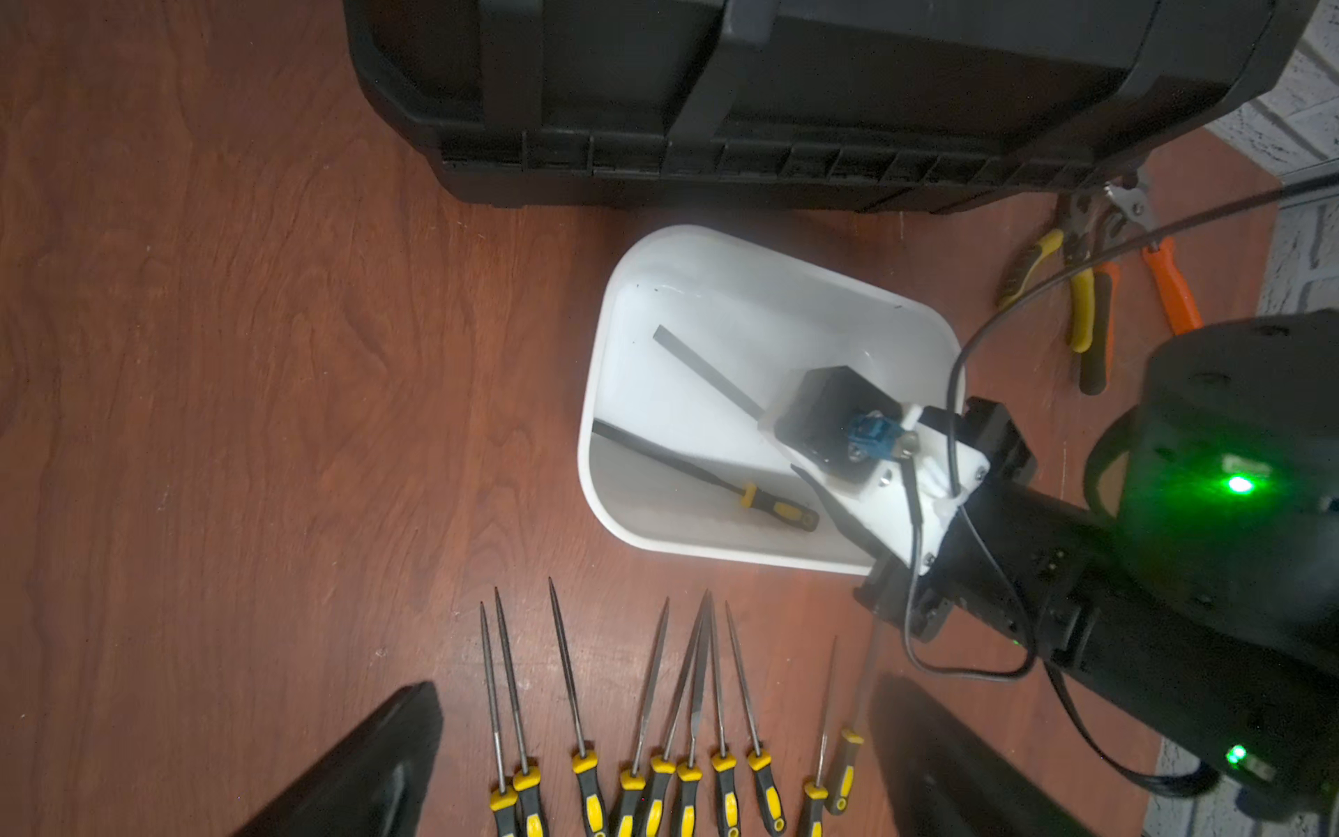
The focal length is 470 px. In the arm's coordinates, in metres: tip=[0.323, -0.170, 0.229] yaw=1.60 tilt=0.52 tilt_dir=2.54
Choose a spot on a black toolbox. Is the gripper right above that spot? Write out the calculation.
Black toolbox: pixel (867, 106)
Spot straight below the gripper: (552, 495)
Offset right in the image: about 0.122 m
Offset up in the image: about 0.174 m
Image right, in the arm's axes = (cos(yaw), sin(yaw)) = (cos(1.60), sin(1.60)) = (-0.029, 1.000)
Image up, in the arm's axes = (-sin(yaw), cos(yaw)) = (-1.000, -0.029)
Move = offset right * image right + offset up * image up = 0.122 * (-0.029, 1.000) + 0.174 * (-1.000, -0.029) = (-0.178, 0.117) m
Target = tip + move = (0.323, -0.170) + (-0.178, 0.117) = (0.145, -0.053) m
Length of the move = sqrt((-0.178)^2 + 0.117^2) = 0.213 m
Lined up (within 0.02 m)? 0.213 >= 0.02, so no
